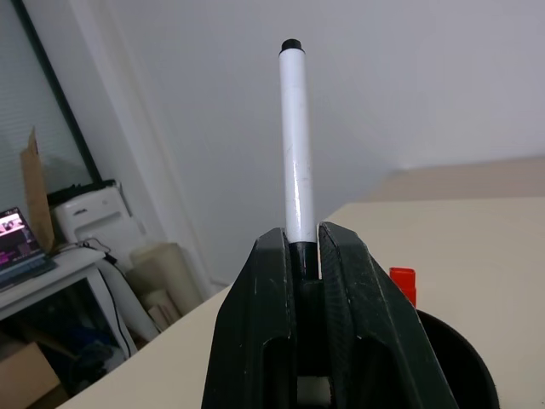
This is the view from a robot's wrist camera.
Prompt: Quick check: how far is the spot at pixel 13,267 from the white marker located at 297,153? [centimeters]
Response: Around 139.2 cm

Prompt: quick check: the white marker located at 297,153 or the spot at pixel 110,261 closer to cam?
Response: The white marker located at 297,153

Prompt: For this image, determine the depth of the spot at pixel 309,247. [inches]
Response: Around 3.5 in

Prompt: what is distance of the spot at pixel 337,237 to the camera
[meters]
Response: Around 0.082 m

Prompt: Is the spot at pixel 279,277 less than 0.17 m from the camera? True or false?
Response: True

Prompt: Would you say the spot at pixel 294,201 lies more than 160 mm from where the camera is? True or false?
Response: False

